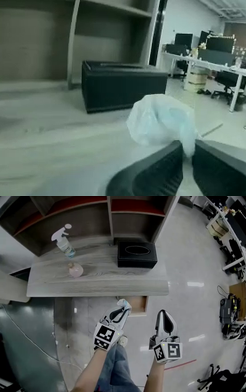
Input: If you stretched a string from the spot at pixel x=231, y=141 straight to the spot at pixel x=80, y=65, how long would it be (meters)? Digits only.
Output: 1.58
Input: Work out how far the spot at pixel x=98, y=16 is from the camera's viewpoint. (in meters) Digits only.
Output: 0.48
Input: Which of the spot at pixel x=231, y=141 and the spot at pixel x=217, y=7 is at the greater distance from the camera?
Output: spot at pixel x=217, y=7
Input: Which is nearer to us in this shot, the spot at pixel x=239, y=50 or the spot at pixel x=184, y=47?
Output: spot at pixel x=239, y=50
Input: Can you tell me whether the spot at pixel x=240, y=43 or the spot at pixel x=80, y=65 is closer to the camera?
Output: spot at pixel x=80, y=65
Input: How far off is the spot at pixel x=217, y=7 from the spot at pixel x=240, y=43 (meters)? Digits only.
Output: 1.62
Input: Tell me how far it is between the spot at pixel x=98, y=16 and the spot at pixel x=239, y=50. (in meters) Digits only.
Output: 2.36
